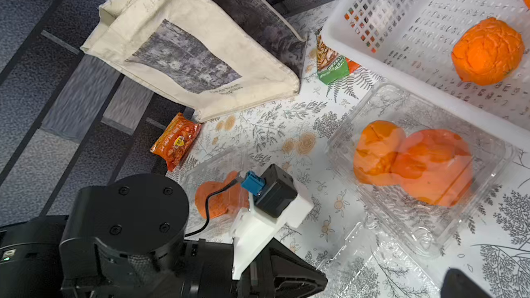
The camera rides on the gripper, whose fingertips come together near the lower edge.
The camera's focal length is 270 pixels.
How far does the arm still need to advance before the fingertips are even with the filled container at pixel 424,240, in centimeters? About 15.9 cm along the axis.
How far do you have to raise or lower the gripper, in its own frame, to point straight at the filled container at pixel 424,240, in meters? Go 0.150 m down.
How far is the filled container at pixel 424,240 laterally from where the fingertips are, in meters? 0.131 m to the right or so.
